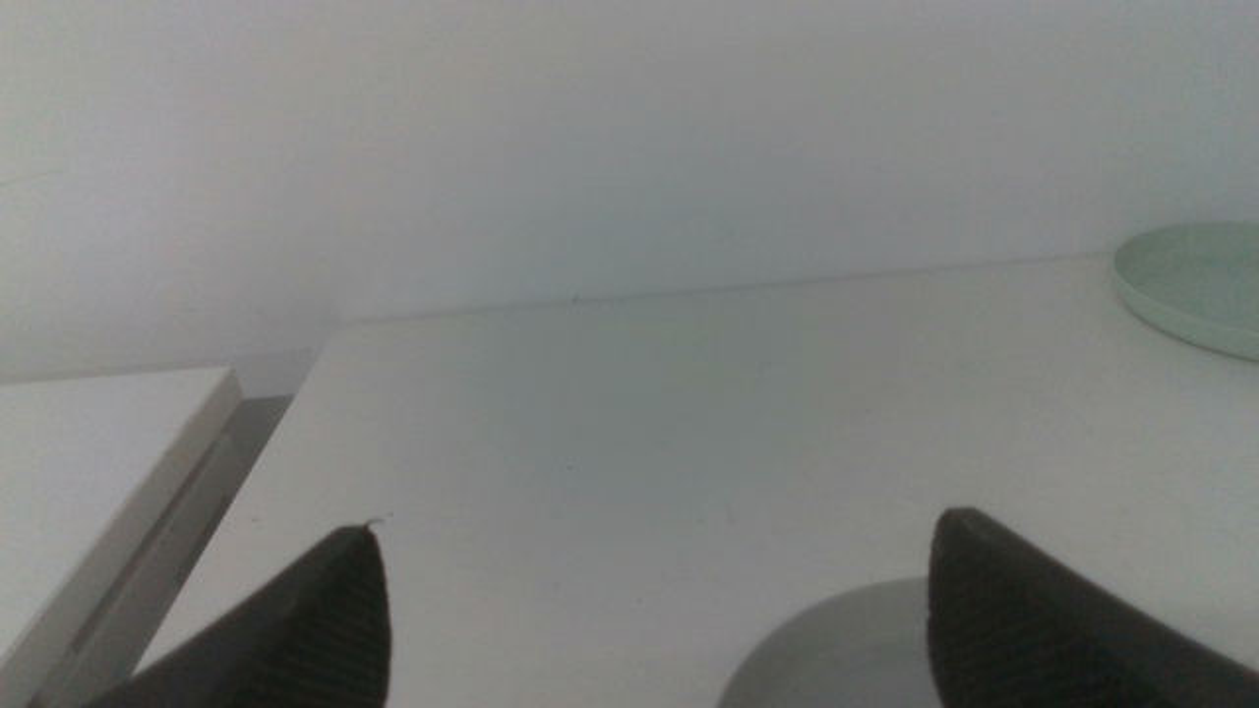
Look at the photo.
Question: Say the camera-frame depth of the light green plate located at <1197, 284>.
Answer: 59.4 cm.

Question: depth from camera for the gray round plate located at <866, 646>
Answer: 34.2 cm.

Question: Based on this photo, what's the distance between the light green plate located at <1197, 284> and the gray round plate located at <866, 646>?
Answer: 41.2 cm.

